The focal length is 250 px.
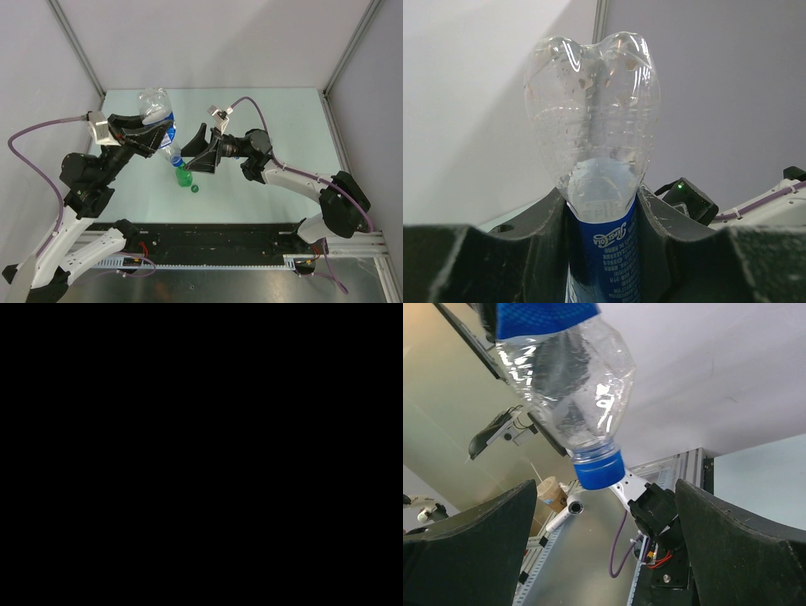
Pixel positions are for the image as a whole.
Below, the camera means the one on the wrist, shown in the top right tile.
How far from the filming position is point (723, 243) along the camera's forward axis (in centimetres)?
3.8

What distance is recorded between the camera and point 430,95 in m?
0.576

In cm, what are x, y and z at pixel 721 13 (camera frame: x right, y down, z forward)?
(28.9, -34.8, 61.1)

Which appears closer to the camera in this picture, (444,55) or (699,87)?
(444,55)

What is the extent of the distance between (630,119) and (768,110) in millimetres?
635

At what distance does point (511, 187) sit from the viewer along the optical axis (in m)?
0.862

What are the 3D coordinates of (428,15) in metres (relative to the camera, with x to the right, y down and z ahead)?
(-0.383, -0.295, 0.525)

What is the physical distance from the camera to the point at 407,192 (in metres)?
0.602

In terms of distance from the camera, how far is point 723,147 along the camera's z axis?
715 millimetres

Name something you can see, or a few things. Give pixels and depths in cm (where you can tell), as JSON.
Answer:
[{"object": "blue label", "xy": [607, 252], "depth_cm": 9.9}, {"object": "clear bottle", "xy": [592, 125]}]

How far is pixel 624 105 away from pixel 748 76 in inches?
24.90

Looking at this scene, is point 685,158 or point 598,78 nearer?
point 598,78

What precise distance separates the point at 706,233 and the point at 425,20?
687mm

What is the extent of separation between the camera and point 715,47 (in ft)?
2.116

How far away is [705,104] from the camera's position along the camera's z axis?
71.0cm

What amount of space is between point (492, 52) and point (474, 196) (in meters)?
0.426

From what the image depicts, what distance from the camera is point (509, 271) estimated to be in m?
0.054

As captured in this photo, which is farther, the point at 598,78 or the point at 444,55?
the point at 444,55
